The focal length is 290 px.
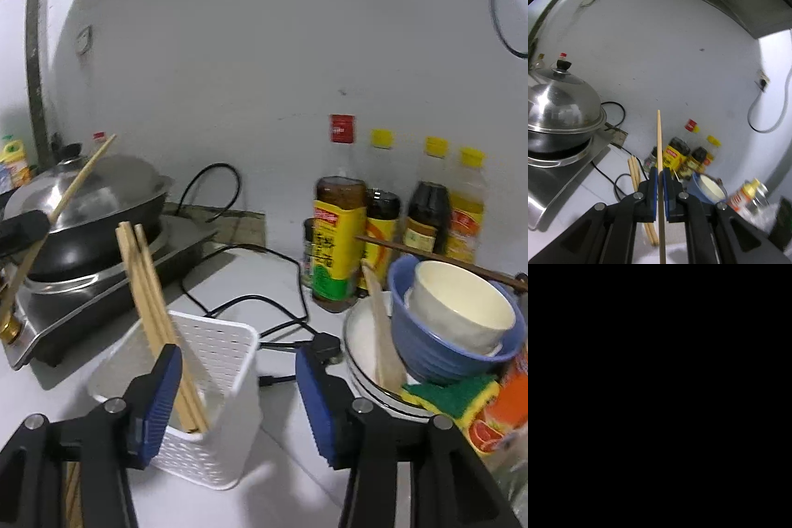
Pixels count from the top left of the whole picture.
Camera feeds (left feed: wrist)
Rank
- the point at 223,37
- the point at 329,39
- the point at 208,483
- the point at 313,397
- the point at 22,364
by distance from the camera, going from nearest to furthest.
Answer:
the point at 313,397
the point at 208,483
the point at 22,364
the point at 329,39
the point at 223,37

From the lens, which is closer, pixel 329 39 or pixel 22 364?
pixel 22 364

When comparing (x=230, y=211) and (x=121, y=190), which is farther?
(x=230, y=211)

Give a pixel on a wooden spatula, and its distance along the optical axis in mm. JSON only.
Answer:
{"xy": [383, 337], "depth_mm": 272}

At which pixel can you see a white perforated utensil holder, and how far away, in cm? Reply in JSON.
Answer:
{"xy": [219, 373], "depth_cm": 24.1}

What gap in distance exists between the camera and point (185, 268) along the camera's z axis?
0.479 meters

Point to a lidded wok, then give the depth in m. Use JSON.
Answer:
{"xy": [94, 216], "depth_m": 0.313}

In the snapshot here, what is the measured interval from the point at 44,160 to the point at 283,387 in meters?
1.113

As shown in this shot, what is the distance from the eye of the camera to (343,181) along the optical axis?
32.3 centimetres

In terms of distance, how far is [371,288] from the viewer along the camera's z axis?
331 millimetres

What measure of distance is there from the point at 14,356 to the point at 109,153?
57.6 cm

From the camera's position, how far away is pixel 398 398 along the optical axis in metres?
0.208

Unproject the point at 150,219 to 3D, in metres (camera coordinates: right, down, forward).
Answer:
(-0.164, -0.067, 0.388)

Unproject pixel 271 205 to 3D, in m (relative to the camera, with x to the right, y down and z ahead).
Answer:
(0.014, -0.111, 0.528)

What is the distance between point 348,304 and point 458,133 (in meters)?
0.305

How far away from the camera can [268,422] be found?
0.822ft

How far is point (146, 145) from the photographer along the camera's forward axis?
62.2cm

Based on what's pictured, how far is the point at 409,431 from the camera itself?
6.8 centimetres

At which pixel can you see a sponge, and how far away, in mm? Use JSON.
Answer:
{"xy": [451, 392], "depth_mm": 185}

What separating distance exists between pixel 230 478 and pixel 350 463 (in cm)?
17.1

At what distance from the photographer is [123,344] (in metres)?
0.193

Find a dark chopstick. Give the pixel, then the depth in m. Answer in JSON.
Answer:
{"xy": [442, 258], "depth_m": 0.284}
